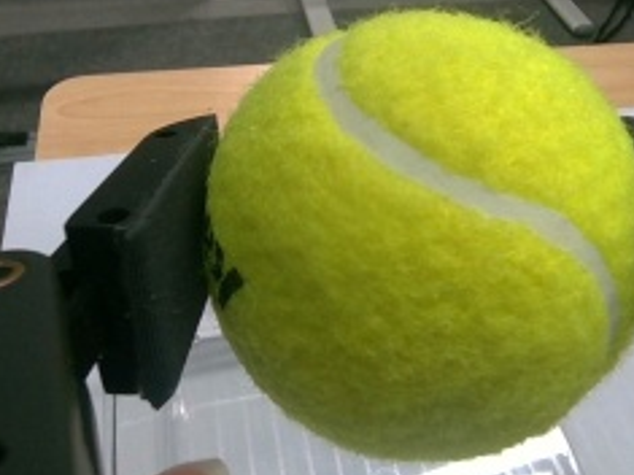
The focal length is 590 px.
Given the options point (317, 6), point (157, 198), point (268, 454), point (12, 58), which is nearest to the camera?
point (157, 198)

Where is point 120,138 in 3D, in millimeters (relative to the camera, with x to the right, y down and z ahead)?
(-117, -59, 362)

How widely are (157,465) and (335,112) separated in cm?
18.2

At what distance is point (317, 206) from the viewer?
0.07 m

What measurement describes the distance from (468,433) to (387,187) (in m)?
0.04

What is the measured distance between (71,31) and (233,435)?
159.3 cm

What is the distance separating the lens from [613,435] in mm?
229

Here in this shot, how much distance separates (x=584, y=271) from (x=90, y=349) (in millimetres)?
66

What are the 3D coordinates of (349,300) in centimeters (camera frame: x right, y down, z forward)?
(0.4, 0.8, 7.3)

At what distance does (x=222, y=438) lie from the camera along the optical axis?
22.5 cm

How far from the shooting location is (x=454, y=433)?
78 mm

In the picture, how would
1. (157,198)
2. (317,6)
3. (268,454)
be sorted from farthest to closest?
(317,6) → (268,454) → (157,198)

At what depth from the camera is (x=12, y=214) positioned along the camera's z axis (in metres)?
0.30

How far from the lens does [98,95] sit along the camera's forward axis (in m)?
0.39

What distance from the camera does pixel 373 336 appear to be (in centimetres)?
7.3

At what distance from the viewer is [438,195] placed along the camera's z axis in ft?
0.23

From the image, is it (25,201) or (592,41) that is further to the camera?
(592,41)

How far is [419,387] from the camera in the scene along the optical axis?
73 millimetres

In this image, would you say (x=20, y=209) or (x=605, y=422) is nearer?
(x=605, y=422)

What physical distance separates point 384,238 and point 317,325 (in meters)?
0.01

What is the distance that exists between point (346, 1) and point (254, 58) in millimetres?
418

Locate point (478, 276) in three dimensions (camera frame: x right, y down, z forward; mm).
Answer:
(19, 5, 68)
